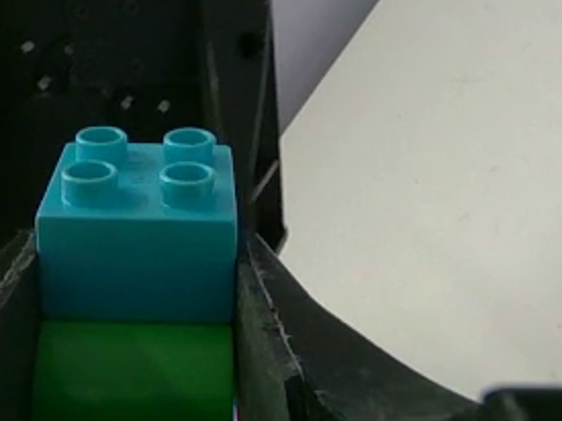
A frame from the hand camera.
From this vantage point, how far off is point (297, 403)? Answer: about 75 millimetres
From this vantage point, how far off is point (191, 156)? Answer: about 140 millimetres
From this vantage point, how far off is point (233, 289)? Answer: about 127 millimetres
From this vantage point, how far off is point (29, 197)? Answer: about 240 millimetres
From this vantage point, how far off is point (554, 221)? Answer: about 537 millimetres
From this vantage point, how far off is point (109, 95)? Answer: about 239 millimetres
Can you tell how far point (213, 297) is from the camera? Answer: about 127 millimetres
